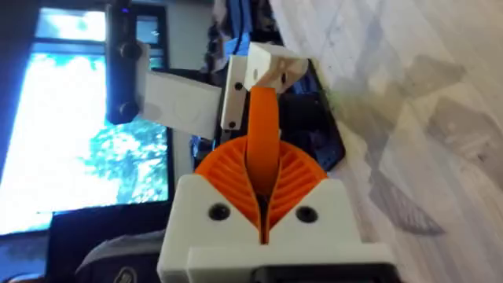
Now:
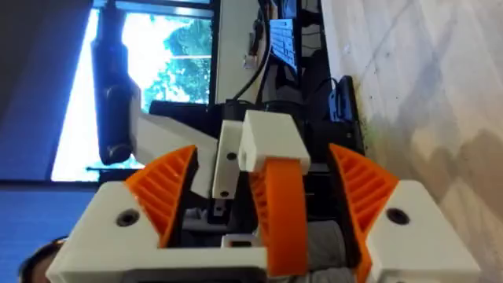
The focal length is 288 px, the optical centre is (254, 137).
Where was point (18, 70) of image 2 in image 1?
out of view
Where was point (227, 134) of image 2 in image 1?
[235, 65]
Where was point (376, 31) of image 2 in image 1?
[326, 16]
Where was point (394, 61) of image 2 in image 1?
[345, 32]
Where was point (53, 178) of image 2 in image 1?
out of view
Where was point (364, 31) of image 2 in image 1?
[316, 19]
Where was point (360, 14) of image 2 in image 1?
[310, 8]
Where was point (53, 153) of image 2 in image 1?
out of view
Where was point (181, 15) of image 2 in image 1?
hidden
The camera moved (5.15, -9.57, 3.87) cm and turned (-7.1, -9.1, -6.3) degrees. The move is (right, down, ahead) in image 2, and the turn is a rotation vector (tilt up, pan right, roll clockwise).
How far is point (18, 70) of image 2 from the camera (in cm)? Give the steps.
Same point in image 1: out of view, so can't triangulate
Estimated depth ≈ 229.4 cm
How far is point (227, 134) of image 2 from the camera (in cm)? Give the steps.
Same point in image 1: (235, 65)
Lens distortion: small
Corrected for the turn = (235, 65) rotated by (7.1, 9.1, 6.3) degrees = (291, 26)
Shift in y = 26 - 134 = -108 px
Pixels from centre = 26 - 137 = -111 px
Depth = (focal length · move down - pixels from centre · move ahead) / shift = (288 · (-9.57) - (-111) · 3.87) / (-108) = (-2756.16 - (-429.57)) / (-108) = -2326.59 / (-108) = 21.5 cm
